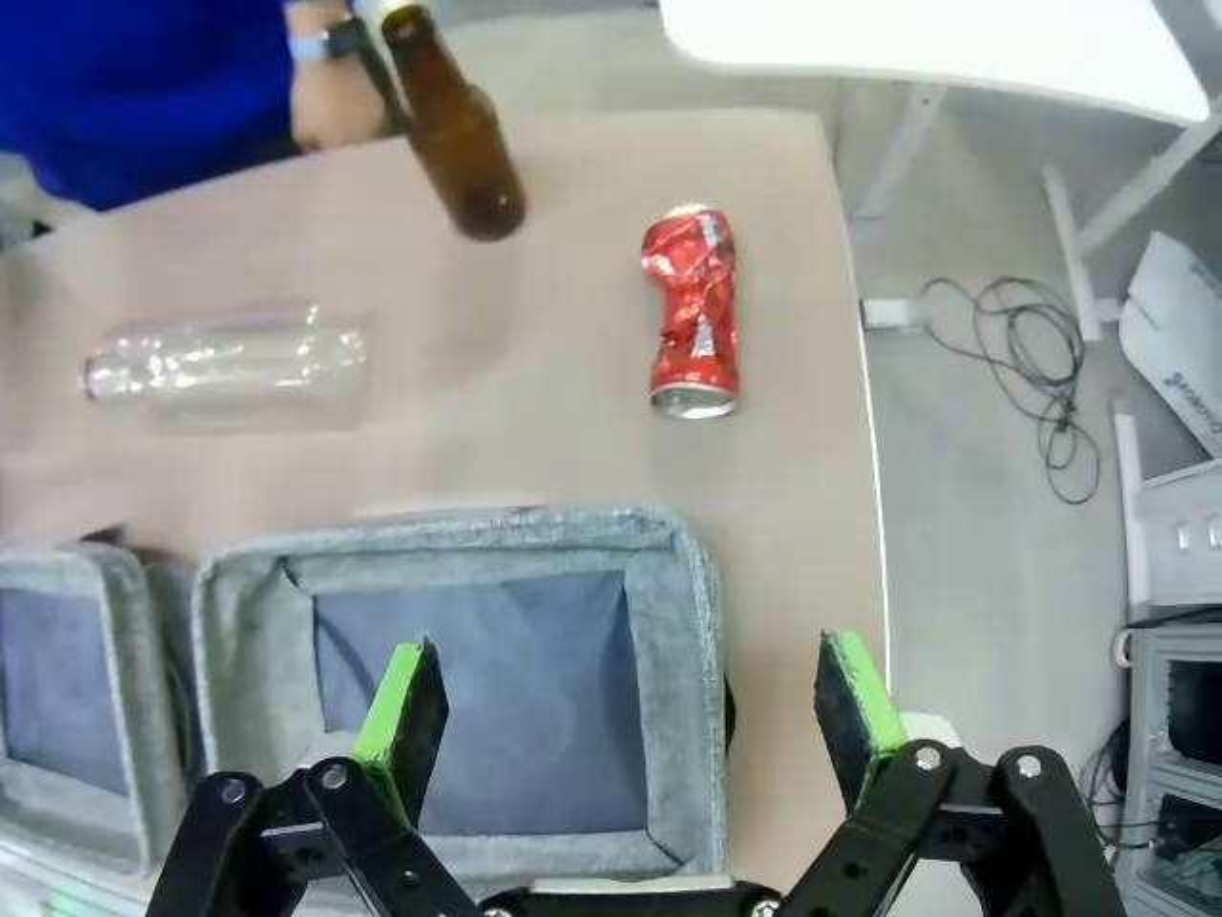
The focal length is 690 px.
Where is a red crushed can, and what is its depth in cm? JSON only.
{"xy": [690, 243], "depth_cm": 40.2}
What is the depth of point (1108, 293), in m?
1.31
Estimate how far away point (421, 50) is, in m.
0.29
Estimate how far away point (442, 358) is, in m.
0.44
